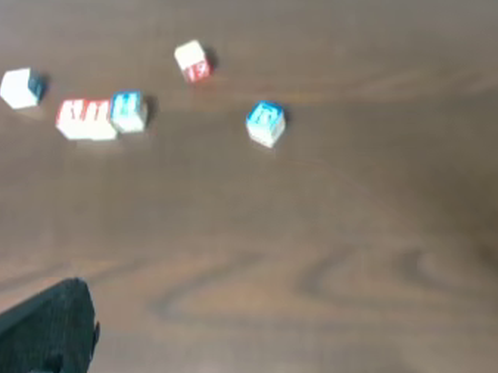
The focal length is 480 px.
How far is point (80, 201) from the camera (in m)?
0.507
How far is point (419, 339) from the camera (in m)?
0.414
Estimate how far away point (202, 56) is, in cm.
56.5
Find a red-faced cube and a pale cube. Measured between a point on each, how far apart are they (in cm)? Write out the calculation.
Red-faced cube: at (190, 52), depth ≈ 56.9 cm
Pale cube: at (127, 109), depth ≈ 53.2 cm
Offset in the image plane ≈ 9.3 cm
Depth offset = 56.9 - 53.2 = 3.7 cm
Straight-line distance = √(offset in the image plane² + depth offset²) = √(9.3² + 3.7²) = 10.0 cm
